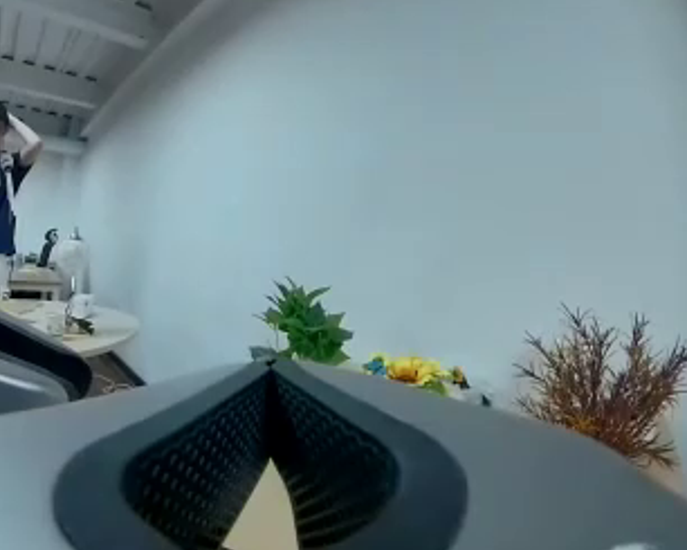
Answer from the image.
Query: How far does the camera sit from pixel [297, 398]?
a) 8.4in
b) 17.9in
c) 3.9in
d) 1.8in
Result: c) 3.9in
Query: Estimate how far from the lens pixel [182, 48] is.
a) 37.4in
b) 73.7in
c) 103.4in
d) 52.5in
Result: b) 73.7in
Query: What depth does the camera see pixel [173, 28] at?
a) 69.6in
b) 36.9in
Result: a) 69.6in
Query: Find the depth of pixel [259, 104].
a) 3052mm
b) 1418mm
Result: b) 1418mm
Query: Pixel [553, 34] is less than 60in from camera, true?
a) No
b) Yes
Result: b) Yes
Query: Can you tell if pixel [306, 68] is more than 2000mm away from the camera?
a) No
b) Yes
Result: a) No
